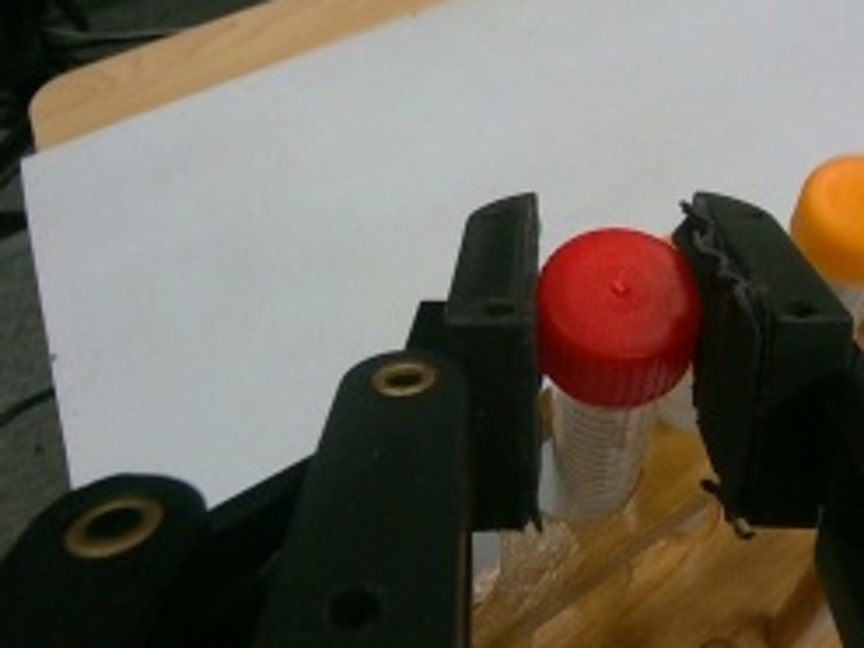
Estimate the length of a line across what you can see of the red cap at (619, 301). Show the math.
True span ≈ 2.1 cm
Endpoints: (619, 229), (619, 408)
Span in pixels = 408 − 229 = 179 px
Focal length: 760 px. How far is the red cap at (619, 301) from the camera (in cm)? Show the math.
Distance from the camera = focal length × true span ÷ span in pixels = 760 × 2.1 ÷ 179 = 8.9 cm
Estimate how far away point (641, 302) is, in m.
0.09
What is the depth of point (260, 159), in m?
0.33
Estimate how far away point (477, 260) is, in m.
0.09
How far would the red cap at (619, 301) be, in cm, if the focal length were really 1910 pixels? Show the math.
Distance from the camera = focal length × true span ÷ span in pixels = 1910 × 2.1 ÷ 179 = 22.4 cm
